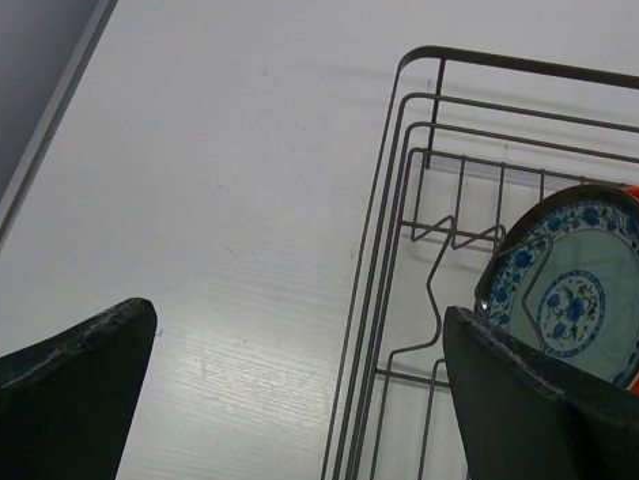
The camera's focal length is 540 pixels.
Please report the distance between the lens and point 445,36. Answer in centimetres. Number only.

48.1

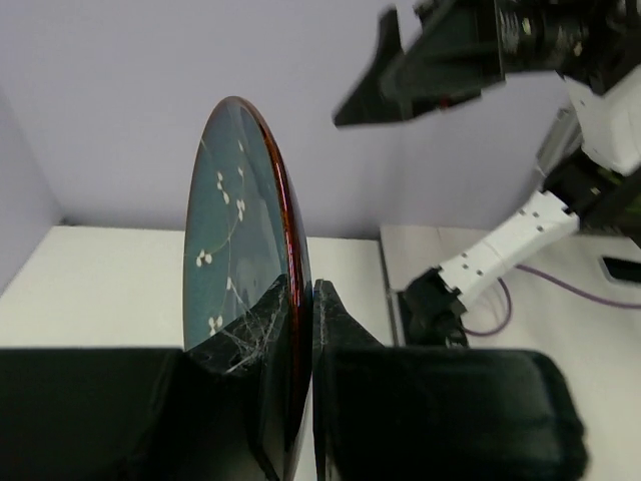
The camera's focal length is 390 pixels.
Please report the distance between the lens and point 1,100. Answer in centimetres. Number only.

66.7

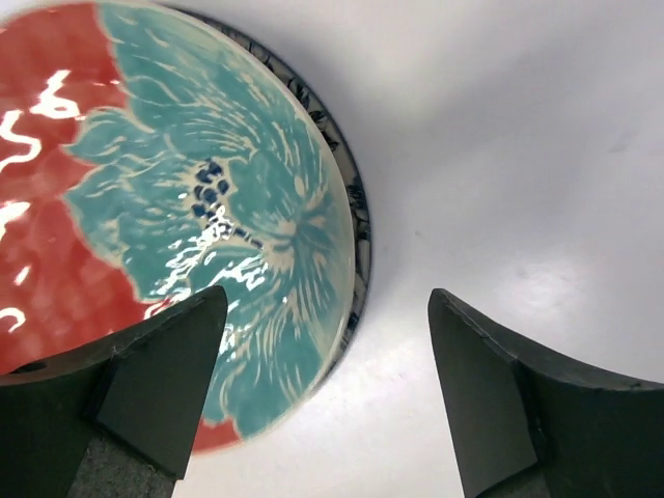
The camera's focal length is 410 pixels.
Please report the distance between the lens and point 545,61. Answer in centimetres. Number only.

19.4

